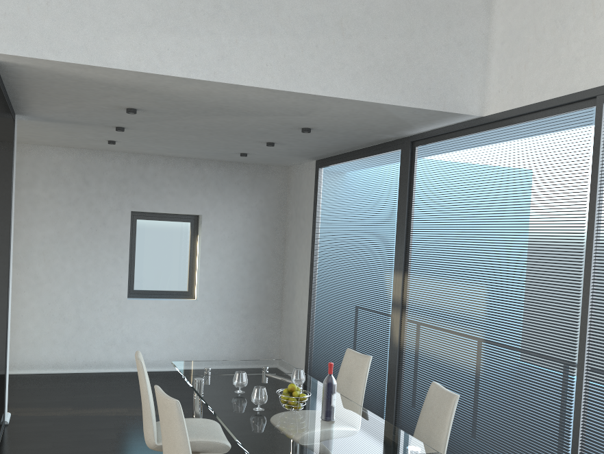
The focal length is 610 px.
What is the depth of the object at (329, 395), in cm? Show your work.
Edges: (331, 362), (327, 421)
Physical span ≈ 33.6 cm
Apparent span = √((331 − 327)² + (421 − 362)²) = 59 px
Distance from the camera = focal length × physical span ÷ apparent span = 610 × 33.6 ÷ 59 = 347.4 cm
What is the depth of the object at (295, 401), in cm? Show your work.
Edges: (276, 392), (309, 397)
Physical span ≈ 19.8 cm
Apparent span = √((309 − 276)² + (397 − 392)²) = 33 px
Distance from the camera = focal length × physical span ÷ apparent span = 610 × 19.8 ÷ 33 = 366.0 cm
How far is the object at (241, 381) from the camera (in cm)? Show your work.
Edges: (240, 370), (240, 394)
Physical span ≈ 15.5 cm
Apparent span = 394 − 370 = 24 px
Distance from the camera = focal length × physical span ÷ apparent span = 610 × 15.5 ÷ 24 = 394.0 cm
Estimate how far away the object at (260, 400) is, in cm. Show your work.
Edges: (259, 385), (259, 411)
Physical span ≈ 15.1 cm
Apparent span = 411 − 385 = 26 px
Distance from the camera = focal length × physical span ÷ apparent span = 610 × 15.1 ÷ 26 = 354.3 cm
